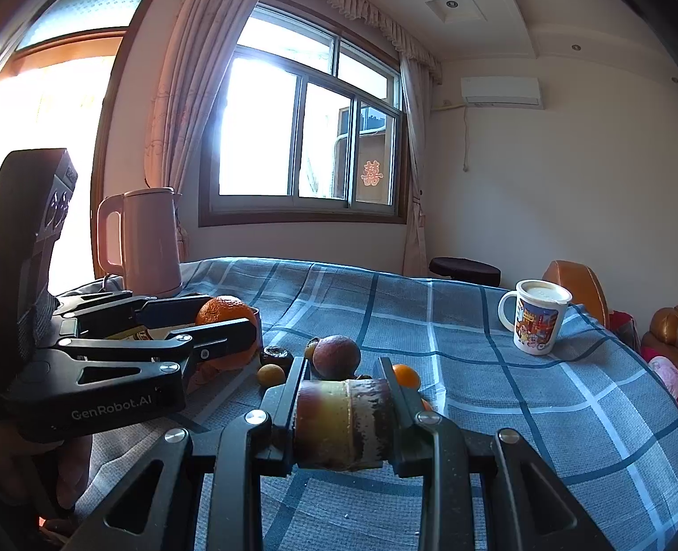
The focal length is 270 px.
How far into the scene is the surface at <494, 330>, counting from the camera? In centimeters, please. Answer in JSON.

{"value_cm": 40.4}

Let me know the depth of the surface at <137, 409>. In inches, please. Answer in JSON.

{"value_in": 2.6}

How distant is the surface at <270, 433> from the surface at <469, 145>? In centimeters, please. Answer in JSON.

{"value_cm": 277.9}

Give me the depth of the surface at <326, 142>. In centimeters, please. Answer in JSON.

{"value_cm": 177.3}

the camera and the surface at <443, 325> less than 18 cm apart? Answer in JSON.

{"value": false}

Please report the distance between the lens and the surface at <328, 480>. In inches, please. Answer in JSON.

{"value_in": 5.9}

